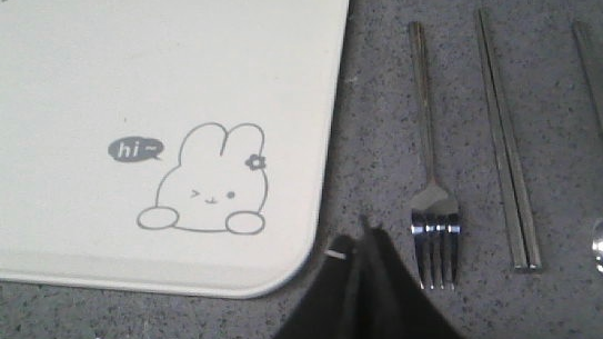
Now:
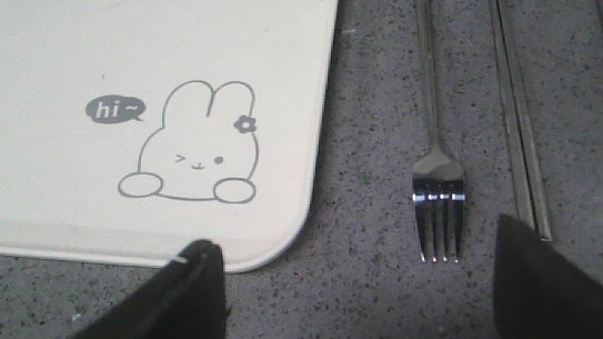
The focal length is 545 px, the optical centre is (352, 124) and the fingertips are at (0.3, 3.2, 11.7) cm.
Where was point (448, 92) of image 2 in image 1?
[443, 132]
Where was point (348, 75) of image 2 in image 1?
[350, 117]
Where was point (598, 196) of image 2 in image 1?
[583, 226]
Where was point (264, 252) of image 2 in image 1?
[273, 279]
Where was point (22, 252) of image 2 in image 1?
[47, 280]
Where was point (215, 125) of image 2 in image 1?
[228, 163]
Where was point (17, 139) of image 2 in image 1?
[43, 177]
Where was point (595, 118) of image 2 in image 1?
[580, 156]
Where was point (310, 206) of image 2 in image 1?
[315, 237]
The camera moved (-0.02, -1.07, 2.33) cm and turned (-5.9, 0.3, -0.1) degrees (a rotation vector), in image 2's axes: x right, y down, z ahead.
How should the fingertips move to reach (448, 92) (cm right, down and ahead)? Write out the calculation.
In image 1: (443, 132)
Lens distortion: small
Without the rotation = (443, 132) rotated by (5.9, -0.3, 0.1) degrees = (440, 76)
Disparity in y = 76 - 92 = -16 px
Pixels from centre = 76 - 124 = -48 px
Depth = (focal length × move down - pixels from centre × move ahead) / disparity = (545 × (-1.07) - (-48) × 2.33) / (-16) = (-583.15 - (-111.84)) / (-16) = -471.31 / (-16) = 29.5 cm
Right of the camera = (x - centre x) × depth / focal length = (448 - 352) × 29.5 / 545 = 5.2 cm
Down from the camera = (y - centre y) × depth / focal length = (92 - 124) × 29.5 / 545 = -1.7 cm
Offset = (right, down, depth) - fingertips = (5.2, -1.7, 29.5) - (0.3, 3.2, 11.7) = (4.9, -4.9, 17.8) cm
Would closing now pinch that exact spot? no
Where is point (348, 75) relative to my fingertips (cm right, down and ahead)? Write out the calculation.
In image 1: (350, 117)
Lens distortion: small
Without the rotation = (350, 117) rotated by (5.9, -0.3, 0.1) degrees = (347, 61)
Disparity in y = 61 - 75 = -14 px
Pixels from centre = 61 - 124 = -63 px
Depth = (focal length × move down - pixels from centre × move ahead) / disparity = (545 × (-1.07) - (-63) × 2.33) / (-14) = (-583.15 - (-146.79)) / (-14) = -436.36 / (-14) = 31.2 cm
Right of the camera = (x - centre x) × depth / focal length = (348 - 352) × 31.2 / 545 = -0.2 cm
Down from the camera = (y - centre y) × depth / focal length = (75 - 124) × 31.2 / 545 = -2.8 cm
Offset = (right, down, depth) - fingertips = (-0.2, -2.8, 31.2) - (0.3, 3.2, 11.7) = (-0.5, -6.0, 19.5) cm
Would closing now pinch that exact spot? no
